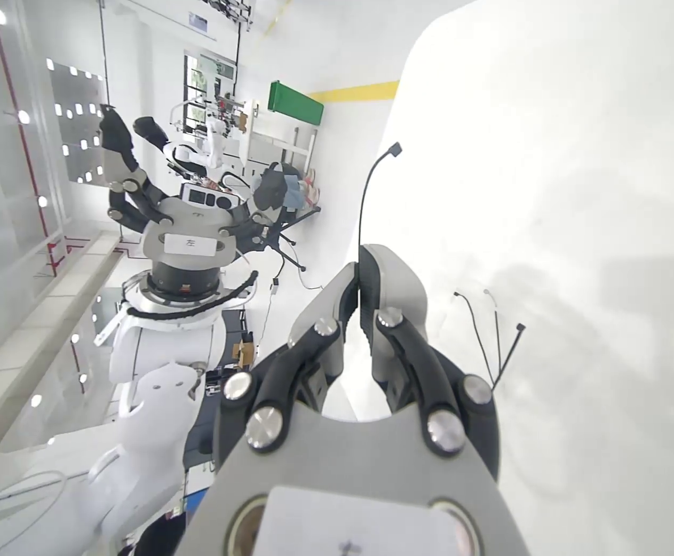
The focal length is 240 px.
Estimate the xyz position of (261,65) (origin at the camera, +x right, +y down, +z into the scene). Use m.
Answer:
(-1.253, -3.594, 3.849)

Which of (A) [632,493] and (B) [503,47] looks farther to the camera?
(B) [503,47]

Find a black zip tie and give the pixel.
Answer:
(395, 149)

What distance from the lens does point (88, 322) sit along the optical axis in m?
5.076

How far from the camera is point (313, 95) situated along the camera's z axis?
7.918 ft

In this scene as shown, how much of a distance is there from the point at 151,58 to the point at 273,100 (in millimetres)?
4375

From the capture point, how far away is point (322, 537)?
4.5 cm

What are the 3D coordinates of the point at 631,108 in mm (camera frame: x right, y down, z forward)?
(199, -115, 134)

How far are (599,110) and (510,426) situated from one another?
26.2cm

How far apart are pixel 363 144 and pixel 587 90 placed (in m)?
1.654

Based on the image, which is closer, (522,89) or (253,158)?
(522,89)

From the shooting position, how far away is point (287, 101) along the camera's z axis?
2.026m

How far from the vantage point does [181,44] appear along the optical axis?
4317mm

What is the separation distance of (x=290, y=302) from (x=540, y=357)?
2.812m

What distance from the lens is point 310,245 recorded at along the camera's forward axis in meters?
2.369

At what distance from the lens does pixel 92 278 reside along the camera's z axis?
4.844m

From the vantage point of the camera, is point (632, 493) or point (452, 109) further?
point (452, 109)

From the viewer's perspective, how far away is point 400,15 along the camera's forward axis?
4.183 feet
